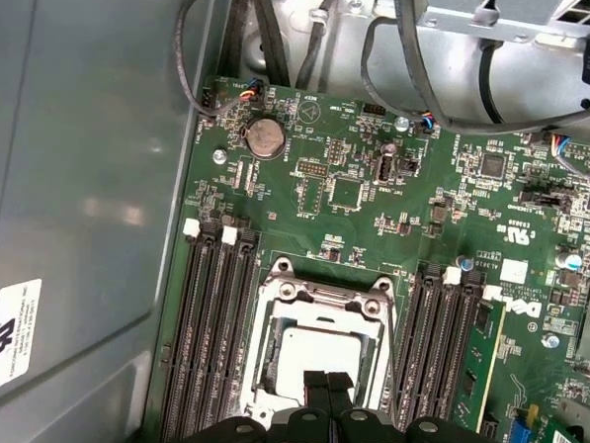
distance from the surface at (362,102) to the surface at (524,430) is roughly 19.3 centimeters
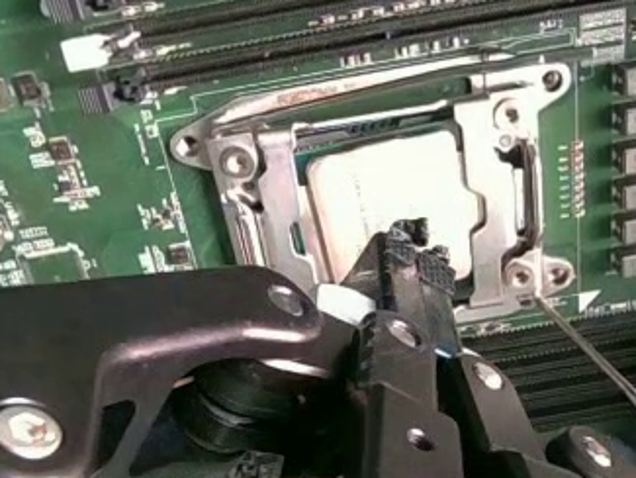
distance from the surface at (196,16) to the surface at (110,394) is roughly 12.3 centimeters
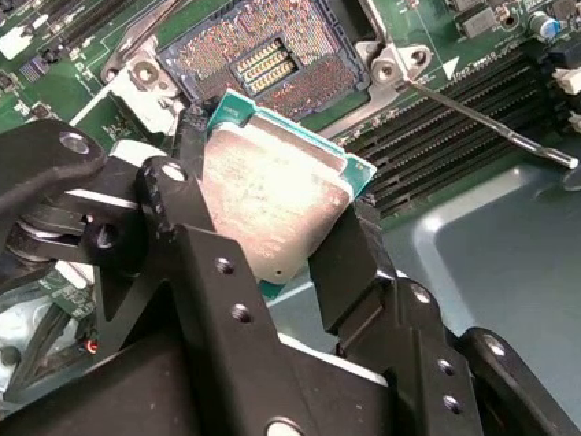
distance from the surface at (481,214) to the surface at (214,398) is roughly 18.4 centimeters
